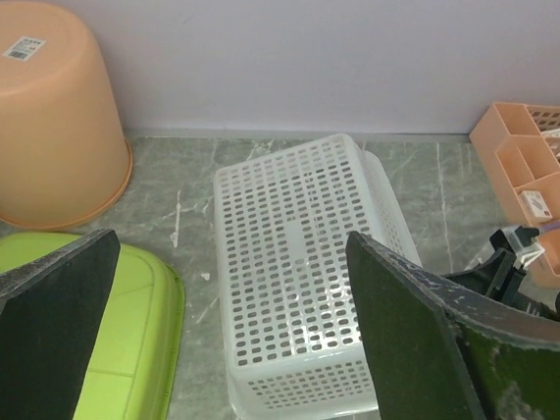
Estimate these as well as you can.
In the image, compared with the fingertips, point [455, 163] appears higher.
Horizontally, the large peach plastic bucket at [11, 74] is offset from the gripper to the left.
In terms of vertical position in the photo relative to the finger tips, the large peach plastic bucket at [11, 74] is further up.
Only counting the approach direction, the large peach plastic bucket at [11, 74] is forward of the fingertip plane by 312 millimeters.
